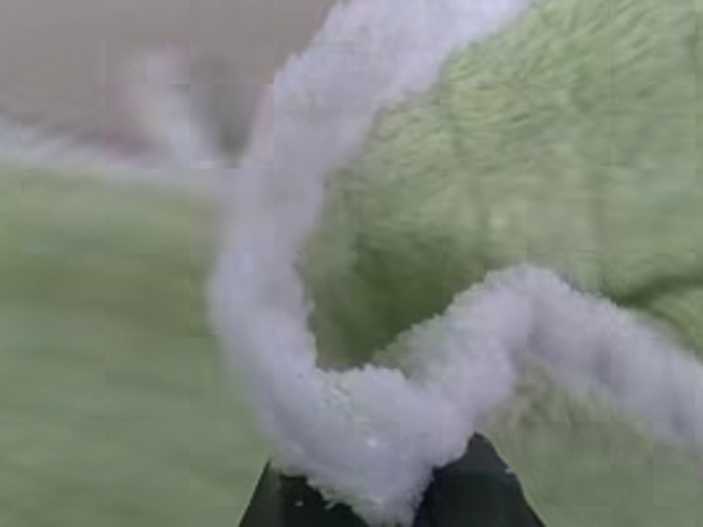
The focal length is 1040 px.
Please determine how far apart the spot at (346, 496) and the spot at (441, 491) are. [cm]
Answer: 0.7 cm
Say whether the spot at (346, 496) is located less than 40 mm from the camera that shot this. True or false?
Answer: false
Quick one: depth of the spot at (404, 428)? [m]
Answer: 0.075 m
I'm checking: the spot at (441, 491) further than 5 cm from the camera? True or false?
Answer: true
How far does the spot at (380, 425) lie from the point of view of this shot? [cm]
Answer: 7.5 cm
